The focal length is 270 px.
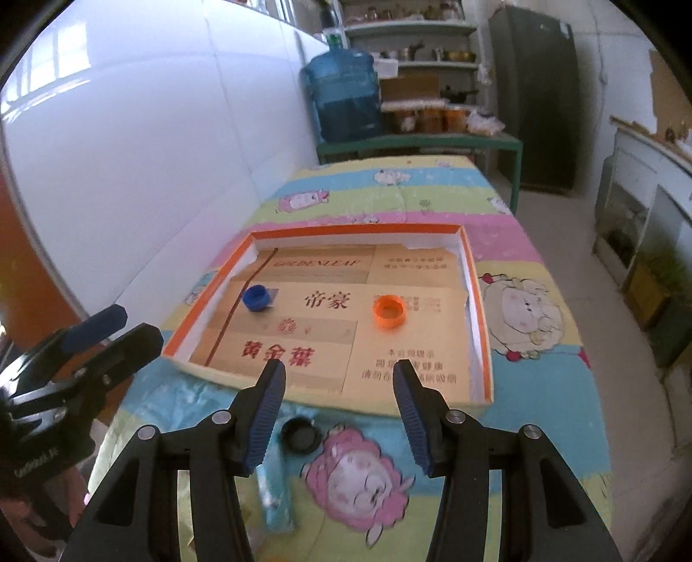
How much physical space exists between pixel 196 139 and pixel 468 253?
459 mm

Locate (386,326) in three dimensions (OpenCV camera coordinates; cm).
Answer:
(4.2, 2.8, 24.0)

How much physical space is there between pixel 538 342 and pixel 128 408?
0.442 meters

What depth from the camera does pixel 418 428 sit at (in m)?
0.076

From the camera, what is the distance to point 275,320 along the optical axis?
0.273 m

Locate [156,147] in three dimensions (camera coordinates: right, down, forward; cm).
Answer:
(-27.3, -22.0, 27.9)

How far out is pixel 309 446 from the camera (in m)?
0.171

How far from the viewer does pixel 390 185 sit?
1.655 ft

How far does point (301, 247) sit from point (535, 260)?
324 millimetres

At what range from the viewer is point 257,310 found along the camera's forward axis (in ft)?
0.931

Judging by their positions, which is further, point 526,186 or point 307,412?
point 526,186

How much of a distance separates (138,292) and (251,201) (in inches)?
13.23

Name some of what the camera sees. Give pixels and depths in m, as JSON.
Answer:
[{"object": "shallow orange-rimmed cardboard tray", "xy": [476, 303], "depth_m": 0.216}, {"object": "orange plastic bottle cap", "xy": [389, 312], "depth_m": 0.250}, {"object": "blue plastic bottle cap", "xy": [257, 298], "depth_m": 0.284}, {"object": "pastel cartoon-sheep cloth", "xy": [515, 225], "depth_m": 0.337}, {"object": "black plastic bottle cap", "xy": [299, 435], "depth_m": 0.176}]

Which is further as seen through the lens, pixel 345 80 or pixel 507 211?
pixel 345 80

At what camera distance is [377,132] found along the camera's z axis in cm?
88.1

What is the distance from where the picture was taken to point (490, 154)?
1.720 metres

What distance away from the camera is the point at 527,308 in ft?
0.746

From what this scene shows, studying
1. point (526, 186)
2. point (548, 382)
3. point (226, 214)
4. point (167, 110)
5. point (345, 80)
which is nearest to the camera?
point (548, 382)
